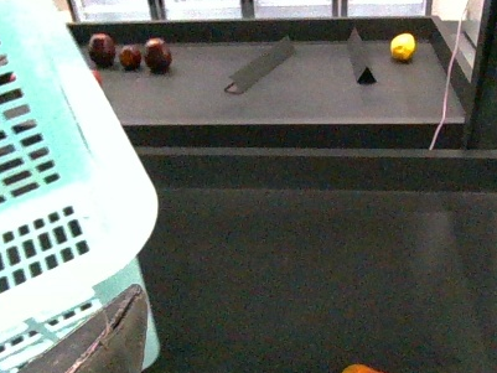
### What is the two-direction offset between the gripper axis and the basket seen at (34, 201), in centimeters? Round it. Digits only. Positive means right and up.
[-27, -16]

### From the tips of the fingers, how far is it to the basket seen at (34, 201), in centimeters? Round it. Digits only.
44

